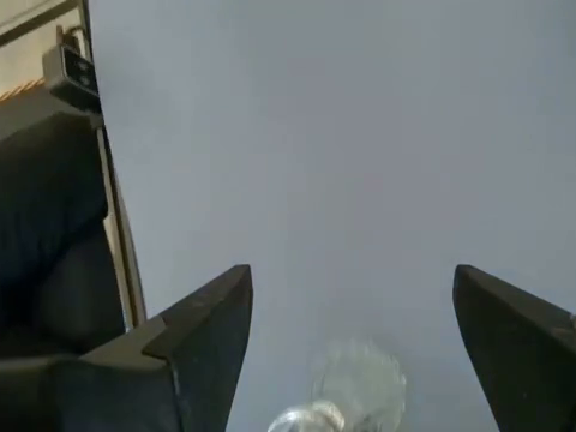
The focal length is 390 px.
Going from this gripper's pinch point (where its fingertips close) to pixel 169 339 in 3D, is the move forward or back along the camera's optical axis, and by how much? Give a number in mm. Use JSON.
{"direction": "back", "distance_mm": 42}

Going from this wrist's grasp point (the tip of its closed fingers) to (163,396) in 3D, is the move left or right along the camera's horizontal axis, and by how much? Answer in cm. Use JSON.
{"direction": "left", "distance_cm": 3.5}

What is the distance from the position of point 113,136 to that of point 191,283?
18.7cm

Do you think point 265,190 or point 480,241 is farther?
point 265,190

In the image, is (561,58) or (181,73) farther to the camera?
(181,73)

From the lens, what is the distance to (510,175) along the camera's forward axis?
27.8 cm

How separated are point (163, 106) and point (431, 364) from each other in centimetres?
34.7

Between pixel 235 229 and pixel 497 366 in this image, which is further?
pixel 235 229

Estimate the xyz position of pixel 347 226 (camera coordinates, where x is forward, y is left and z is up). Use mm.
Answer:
(316, -49, -8)

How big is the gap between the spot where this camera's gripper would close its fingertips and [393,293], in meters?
0.199

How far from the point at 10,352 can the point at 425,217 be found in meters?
0.554

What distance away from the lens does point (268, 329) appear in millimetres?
89

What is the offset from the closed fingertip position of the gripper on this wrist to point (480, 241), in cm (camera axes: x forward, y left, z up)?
(16.9, -12.2, -0.1)

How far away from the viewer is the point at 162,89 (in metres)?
0.417

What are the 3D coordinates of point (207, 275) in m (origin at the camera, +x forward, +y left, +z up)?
(0.355, 0.071, -0.053)

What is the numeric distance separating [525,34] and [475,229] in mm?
165

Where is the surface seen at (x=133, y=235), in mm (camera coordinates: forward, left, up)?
(393, 148, -19)

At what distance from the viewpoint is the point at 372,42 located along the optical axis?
0.341 meters

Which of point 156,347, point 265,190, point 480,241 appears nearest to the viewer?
point 156,347

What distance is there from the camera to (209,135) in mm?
384

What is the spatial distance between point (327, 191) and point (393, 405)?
17.2 centimetres

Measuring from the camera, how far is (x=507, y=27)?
0.984 ft

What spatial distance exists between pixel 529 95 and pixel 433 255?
145 millimetres

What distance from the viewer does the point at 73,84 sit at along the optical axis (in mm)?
410

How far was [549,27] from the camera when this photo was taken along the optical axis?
0.944 feet

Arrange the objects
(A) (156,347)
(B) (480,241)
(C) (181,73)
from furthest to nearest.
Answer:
(C) (181,73) > (B) (480,241) > (A) (156,347)

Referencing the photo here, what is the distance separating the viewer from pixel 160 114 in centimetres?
41.1
